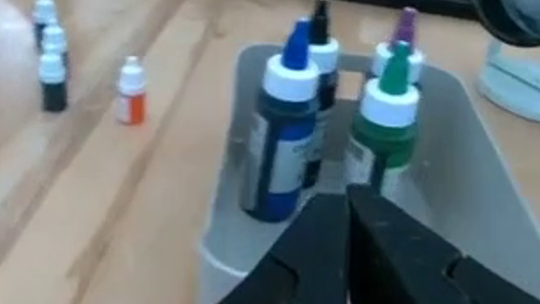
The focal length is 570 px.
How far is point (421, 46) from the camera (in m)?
0.598
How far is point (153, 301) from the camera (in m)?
0.279
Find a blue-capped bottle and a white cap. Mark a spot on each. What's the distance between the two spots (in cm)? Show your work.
Blue-capped bottle: at (284, 116), depth ≈ 29.6 cm
White cap: at (386, 108), depth ≈ 28.4 cm
Offset across the image ≈ 5.1 cm
Depth offset = 29.6 − 28.4 = 1.2 cm
Distance = √(offset across the image² + depth offset²) = √(5.1² + 1.2²) = 5.2 cm
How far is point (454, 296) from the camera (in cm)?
6.3
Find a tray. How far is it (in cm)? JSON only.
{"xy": [465, 201], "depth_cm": 31.1}
